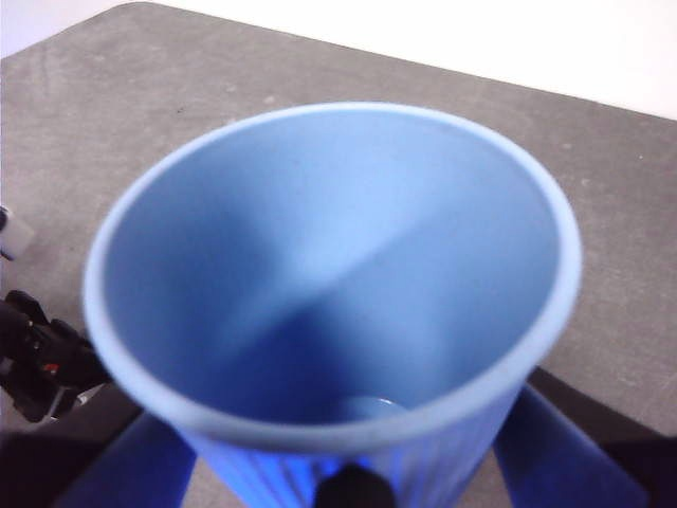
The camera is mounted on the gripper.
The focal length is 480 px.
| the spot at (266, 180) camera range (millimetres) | 111 |
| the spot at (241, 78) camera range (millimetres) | 692 |
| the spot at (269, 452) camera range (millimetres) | 57 |
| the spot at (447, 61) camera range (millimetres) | 713 |
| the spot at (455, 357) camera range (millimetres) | 123 |
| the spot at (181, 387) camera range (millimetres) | 100 |
